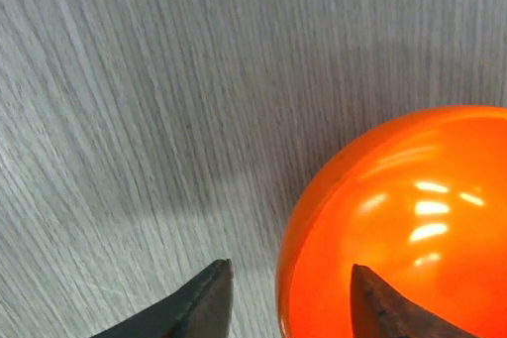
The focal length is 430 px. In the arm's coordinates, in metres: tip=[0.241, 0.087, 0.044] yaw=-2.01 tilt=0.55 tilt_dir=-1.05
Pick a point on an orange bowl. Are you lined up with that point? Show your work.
Orange bowl: pixel (443, 203)
Going straight down, the gripper lands at: (288, 271)
Gap right in the image ≈ 0.066 m
Gap up in the image ≈ 0.015 m
Image right, in the arm's axes = (cos(yaw), sin(yaw)) = (cos(-2.01), sin(-2.01)) = (-0.425, -0.905)
Image up, in the arm's axes = (-sin(yaw), cos(yaw)) = (0.905, -0.425)
Move = gap right × image right + gap up × image up = 0.066 × (-0.425, -0.905) + 0.015 × (0.905, -0.425) = (-0.014, -0.066) m
Target = tip + move = (0.241, 0.087) + (-0.014, -0.066) = (0.227, 0.021) m
Distance to move = √((-0.014)² + (-0.066)²) = 0.067 m
Lined up (within 0.02 m)? 0.067 ≥ 0.02, so no
